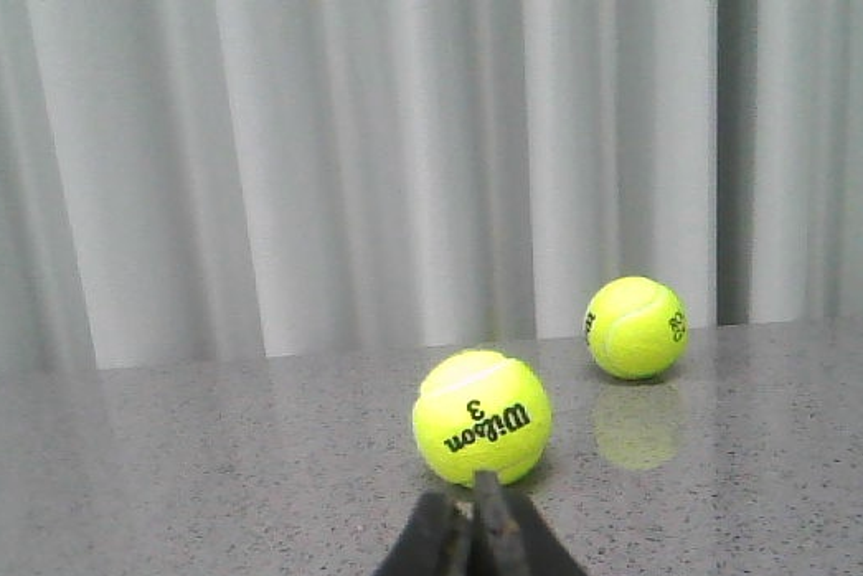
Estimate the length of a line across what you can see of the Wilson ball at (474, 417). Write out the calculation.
True size ≈ 6.7 cm
Edge pixels: (413, 417), (551, 417)
Apparent size = 551 - 413 = 138 px
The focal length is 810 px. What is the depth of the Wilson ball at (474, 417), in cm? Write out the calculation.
Distance = focal length · true size / apparent size = 810 · 6.7 / 138 = 39.3 cm
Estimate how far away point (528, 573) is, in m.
0.092
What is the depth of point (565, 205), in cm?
64.6
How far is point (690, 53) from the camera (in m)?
0.613
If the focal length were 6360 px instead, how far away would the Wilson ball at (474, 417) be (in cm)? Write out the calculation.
Distance = focal length · true size / apparent size = 6360 · 6.7 / 138 = 308.8 cm
